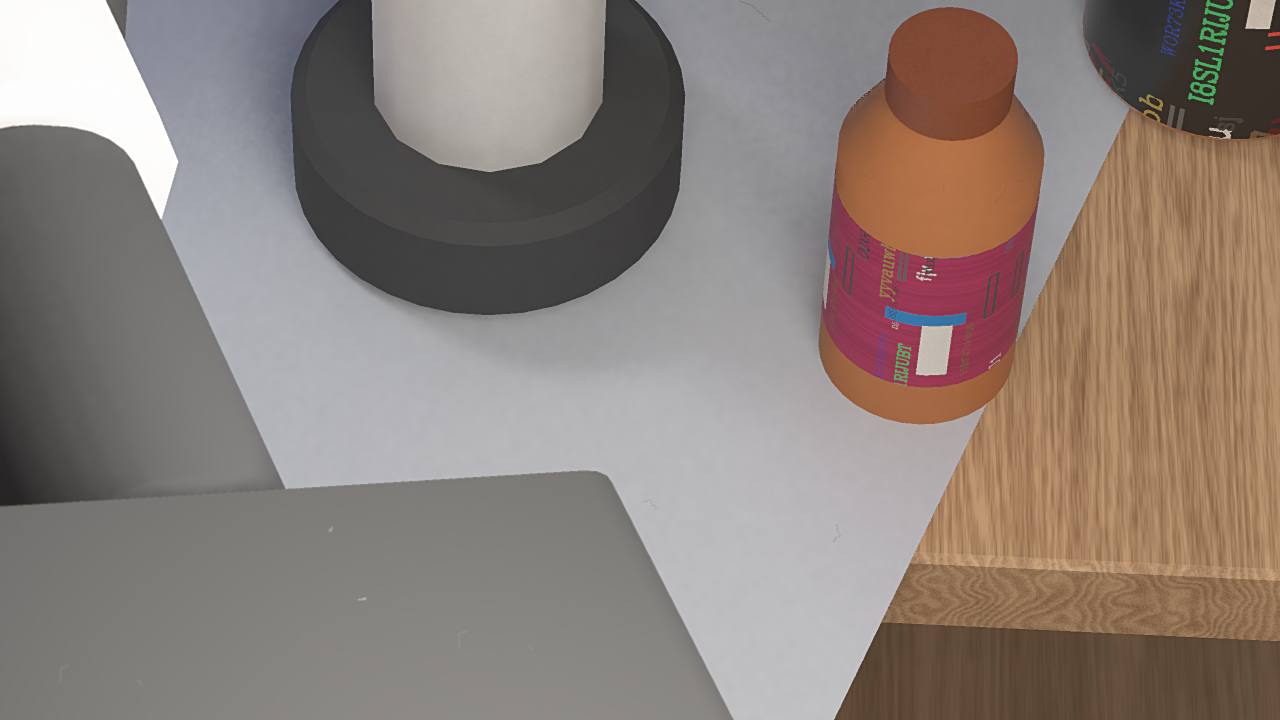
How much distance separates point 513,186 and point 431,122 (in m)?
0.026

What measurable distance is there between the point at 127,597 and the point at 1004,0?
0.633 meters

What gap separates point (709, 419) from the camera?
1087 mm

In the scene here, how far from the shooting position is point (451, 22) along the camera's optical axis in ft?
3.439

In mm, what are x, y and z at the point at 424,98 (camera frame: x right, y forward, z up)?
(-53, 1074, 64)

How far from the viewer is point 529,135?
108.1cm

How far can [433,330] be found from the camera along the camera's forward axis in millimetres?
1102

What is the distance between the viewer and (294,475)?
3.520ft

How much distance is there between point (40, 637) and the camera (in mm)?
568

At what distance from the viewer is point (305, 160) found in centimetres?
109.8

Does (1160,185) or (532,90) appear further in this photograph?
(1160,185)

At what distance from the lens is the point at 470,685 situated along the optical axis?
23.42 inches

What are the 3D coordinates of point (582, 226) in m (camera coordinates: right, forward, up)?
(-0.014, 1.083, 0.033)

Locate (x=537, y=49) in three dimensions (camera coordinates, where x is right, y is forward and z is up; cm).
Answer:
(-2.5, 105.7, 7.5)

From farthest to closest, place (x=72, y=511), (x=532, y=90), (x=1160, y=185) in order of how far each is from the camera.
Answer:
(x=1160, y=185), (x=532, y=90), (x=72, y=511)

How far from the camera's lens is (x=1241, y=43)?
1.113m

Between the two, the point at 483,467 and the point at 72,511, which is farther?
the point at 483,467

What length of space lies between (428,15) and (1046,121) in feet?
0.615

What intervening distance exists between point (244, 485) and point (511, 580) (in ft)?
0.130

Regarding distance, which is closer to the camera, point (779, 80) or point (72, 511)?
point (72, 511)

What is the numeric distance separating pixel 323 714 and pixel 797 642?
18.67 inches

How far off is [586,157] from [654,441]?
0.073 m

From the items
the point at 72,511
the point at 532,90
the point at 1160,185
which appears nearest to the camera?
the point at 72,511
